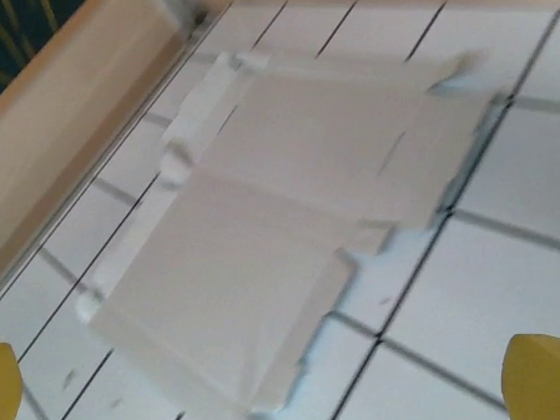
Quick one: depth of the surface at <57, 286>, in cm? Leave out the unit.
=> 50.1
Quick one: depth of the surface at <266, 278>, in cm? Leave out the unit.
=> 38.8
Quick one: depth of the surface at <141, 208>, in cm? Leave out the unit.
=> 50.2
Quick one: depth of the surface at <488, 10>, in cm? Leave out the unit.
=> 42.5
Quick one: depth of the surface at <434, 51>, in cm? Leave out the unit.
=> 42.9
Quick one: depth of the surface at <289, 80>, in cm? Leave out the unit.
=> 50.1
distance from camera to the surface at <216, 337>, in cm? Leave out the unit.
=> 38.0
